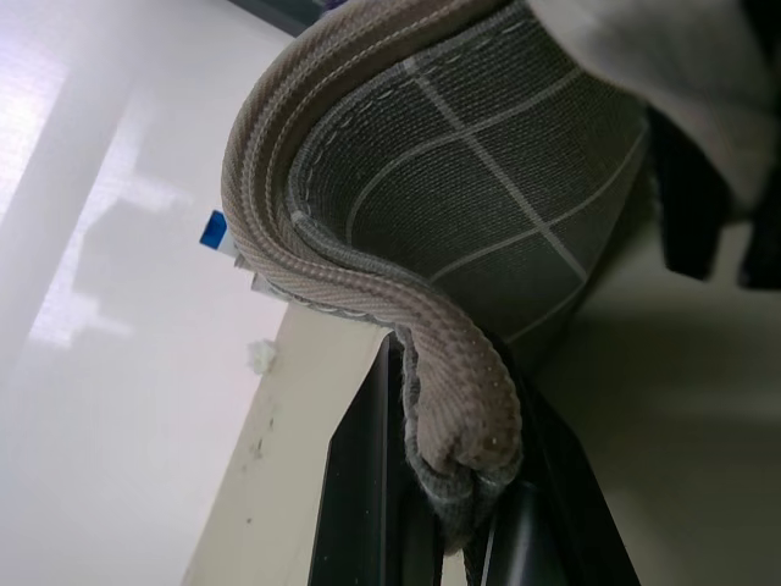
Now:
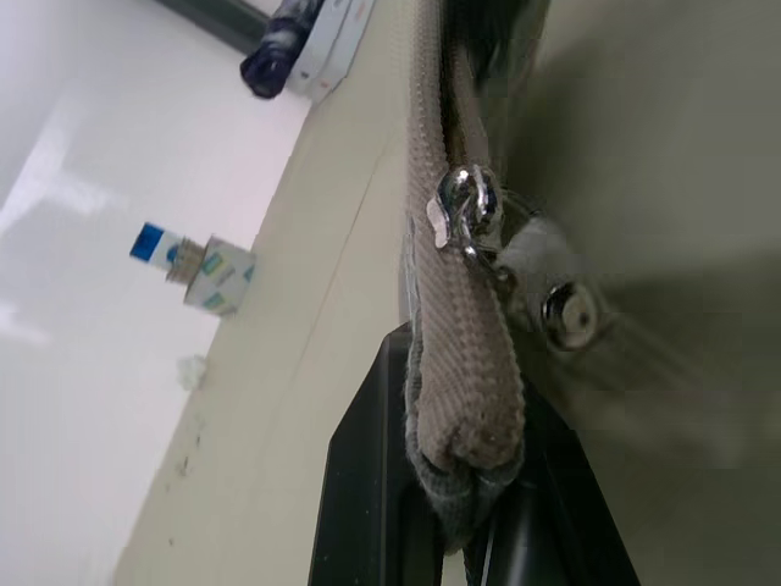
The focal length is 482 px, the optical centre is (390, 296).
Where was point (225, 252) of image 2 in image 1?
hidden
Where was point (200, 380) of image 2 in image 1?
[271, 364]
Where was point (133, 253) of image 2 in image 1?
[203, 241]
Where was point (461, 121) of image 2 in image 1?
moved
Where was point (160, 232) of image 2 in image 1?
[226, 223]
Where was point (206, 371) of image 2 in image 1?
[276, 355]
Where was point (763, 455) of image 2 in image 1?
out of view
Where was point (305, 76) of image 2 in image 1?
hidden
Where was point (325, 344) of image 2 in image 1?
hidden
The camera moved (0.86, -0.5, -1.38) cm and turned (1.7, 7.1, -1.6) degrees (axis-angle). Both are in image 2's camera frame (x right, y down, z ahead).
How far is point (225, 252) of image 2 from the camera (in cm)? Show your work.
Match in image 1: hidden, so can't triangulate
Depth ≈ 56.3 cm
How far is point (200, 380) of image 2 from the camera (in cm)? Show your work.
Match in image 1: (271, 364)
Lens distortion: small
Corrected for the turn = (271, 364) rotated by (-1.7, -7.1, 1.6) degrees = (202, 377)
Disparity in y = 377 - 380 = -3 px, too small to triangulate
Depth ≈ 59.5 cm
